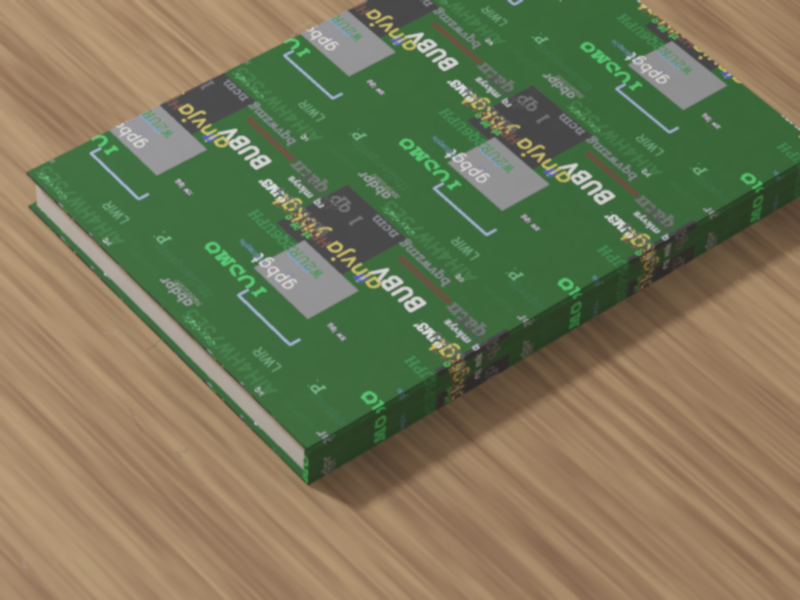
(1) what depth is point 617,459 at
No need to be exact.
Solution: It's roughly 0.84 m from the lens.
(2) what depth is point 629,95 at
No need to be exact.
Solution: Roughly 0.92 m.
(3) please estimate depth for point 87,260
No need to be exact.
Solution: The camera is 0.88 m from point 87,260.
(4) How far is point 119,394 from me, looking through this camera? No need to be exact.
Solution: About 0.85 m.
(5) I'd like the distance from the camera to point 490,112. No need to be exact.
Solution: It's roughly 0.91 m from the lens.
